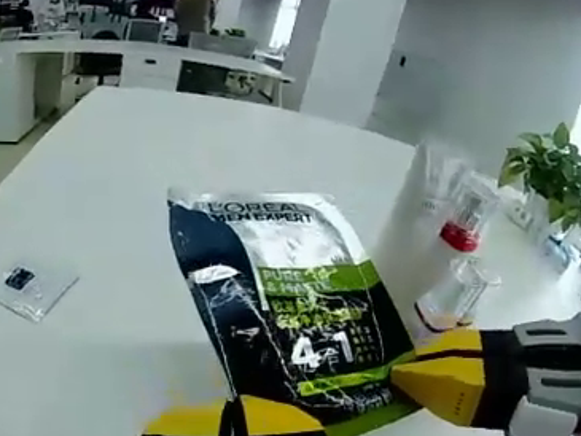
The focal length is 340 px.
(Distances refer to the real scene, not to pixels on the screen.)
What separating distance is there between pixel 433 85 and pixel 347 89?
0.88 metres

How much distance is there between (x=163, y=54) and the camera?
74.50 inches

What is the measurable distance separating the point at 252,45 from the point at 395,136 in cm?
175.6

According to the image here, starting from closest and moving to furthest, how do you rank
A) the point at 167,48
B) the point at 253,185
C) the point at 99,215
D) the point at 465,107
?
the point at 99,215, the point at 253,185, the point at 167,48, the point at 465,107

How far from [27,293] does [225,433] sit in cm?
22.6

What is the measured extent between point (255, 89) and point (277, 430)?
303.1 centimetres

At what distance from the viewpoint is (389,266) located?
227 mm

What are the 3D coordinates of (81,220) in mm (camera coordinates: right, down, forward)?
(-217, -1, 304)

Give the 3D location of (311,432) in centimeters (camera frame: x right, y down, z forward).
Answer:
(0.8, 5.6, 7.7)

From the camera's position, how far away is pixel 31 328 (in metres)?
0.18

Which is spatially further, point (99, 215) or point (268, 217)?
point (99, 215)

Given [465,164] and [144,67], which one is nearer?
[465,164]

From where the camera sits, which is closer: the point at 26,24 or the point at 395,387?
the point at 395,387

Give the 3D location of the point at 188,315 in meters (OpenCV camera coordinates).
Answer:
(-0.080, 0.078, 0.250)

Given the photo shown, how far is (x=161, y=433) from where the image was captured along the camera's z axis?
0.07 meters

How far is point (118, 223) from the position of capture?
0.32m

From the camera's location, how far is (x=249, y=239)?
0.580 feet

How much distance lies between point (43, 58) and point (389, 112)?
10.429 feet

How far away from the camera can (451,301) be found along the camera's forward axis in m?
0.20

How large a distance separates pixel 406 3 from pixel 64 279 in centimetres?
391.1

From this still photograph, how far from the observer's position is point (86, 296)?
8.95 inches

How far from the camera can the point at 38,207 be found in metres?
0.30

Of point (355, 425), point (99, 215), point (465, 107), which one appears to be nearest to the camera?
point (355, 425)
